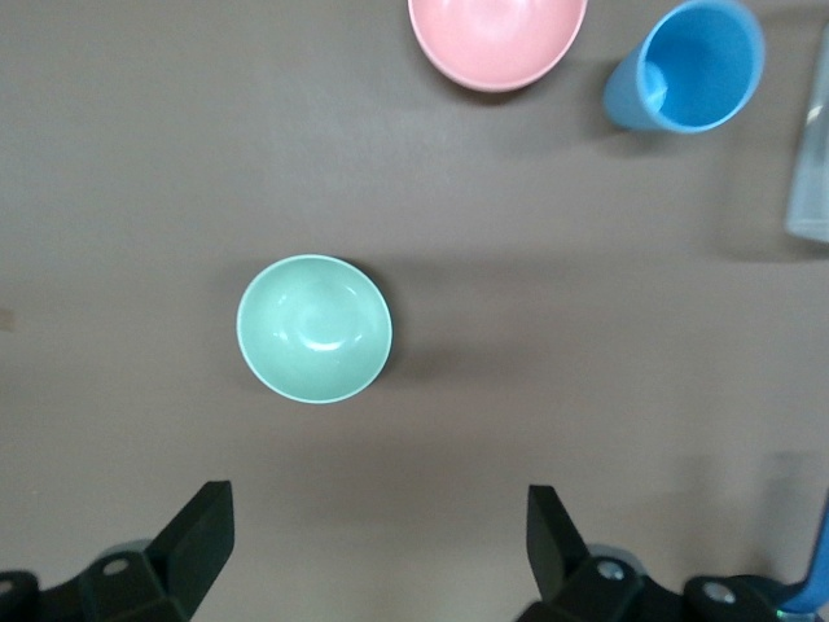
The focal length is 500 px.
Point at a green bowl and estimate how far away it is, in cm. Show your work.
Pixel: (314, 327)
Edge pixels: (259, 273), (369, 384)
Span in the image = √((369 - 259)² + (384 - 273)²) = 156 px
Physical span ≈ 13.9 cm
Depth = focal length · physical span / span in the image = 500 · 13.9 / 156 = 44.6 cm
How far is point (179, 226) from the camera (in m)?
0.465
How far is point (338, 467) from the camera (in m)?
0.526
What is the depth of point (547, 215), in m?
0.463
